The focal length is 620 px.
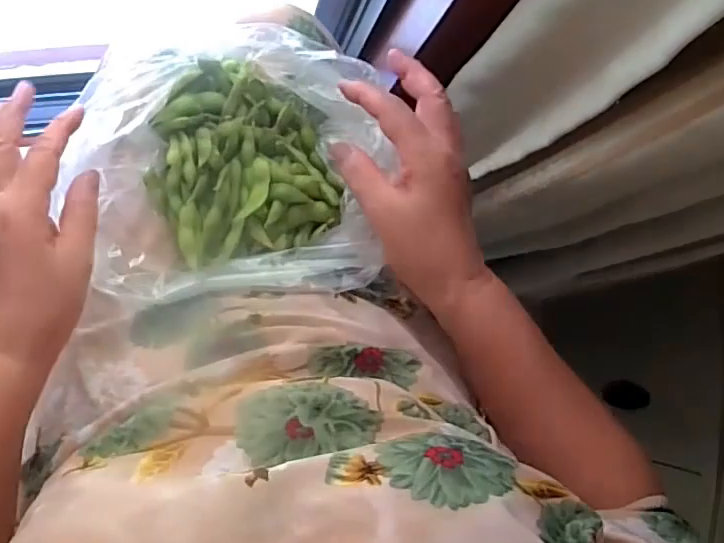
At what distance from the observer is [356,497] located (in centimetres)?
24.2

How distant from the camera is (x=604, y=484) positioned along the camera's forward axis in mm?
352

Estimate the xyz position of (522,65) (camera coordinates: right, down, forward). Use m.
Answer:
(0.129, -0.154, 0.444)

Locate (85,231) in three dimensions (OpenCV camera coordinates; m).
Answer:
(-0.155, -0.022, 0.320)

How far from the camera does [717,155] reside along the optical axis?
345 millimetres

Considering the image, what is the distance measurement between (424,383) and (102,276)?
8.23 inches

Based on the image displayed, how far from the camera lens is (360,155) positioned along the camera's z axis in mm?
379

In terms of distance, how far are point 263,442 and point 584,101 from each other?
12.16 inches

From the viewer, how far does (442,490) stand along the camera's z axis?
9.58 inches

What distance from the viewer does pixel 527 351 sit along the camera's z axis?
354mm

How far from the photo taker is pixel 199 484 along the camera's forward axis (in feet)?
0.789

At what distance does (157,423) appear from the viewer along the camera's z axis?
297 mm

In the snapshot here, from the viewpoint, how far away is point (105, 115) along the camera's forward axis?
15.35 inches

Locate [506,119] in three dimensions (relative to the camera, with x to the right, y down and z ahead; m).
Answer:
(0.129, -0.128, 0.512)
